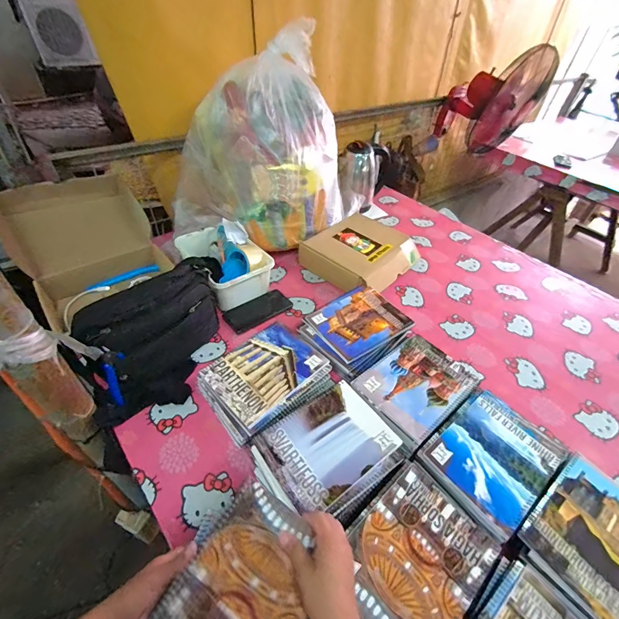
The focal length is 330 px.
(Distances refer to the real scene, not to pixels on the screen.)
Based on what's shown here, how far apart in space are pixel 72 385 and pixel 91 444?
0.458 feet

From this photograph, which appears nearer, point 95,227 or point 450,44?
point 95,227

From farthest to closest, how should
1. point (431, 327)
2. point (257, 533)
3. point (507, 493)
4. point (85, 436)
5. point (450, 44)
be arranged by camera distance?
point (450, 44) → point (431, 327) → point (85, 436) → point (507, 493) → point (257, 533)

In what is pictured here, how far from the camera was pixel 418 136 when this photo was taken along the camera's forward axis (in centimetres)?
160.3

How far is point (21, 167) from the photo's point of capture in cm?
79.4

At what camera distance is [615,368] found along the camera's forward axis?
768 mm

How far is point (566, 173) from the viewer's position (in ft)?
5.338

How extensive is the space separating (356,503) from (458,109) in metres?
1.750

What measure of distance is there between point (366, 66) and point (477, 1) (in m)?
0.726

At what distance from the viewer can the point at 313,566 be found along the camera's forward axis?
363mm

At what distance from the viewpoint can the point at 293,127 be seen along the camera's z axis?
834 mm

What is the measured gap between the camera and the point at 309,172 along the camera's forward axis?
866mm

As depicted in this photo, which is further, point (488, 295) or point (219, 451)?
point (488, 295)

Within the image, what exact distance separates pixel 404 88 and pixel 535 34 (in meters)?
1.145

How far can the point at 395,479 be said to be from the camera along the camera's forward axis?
1.652 ft

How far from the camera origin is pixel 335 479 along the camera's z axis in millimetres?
491

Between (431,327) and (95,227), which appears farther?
(95,227)

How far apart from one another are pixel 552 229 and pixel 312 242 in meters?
1.798

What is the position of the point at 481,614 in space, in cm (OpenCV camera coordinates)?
(21.1, 37.4, 40.4)

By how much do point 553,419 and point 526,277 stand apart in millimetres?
484

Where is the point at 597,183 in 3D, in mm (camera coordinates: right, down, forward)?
(1383, -603, 1584)

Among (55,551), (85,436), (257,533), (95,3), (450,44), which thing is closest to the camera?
(257,533)

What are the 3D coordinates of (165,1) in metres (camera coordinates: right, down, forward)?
(-0.448, -0.955, 1.023)
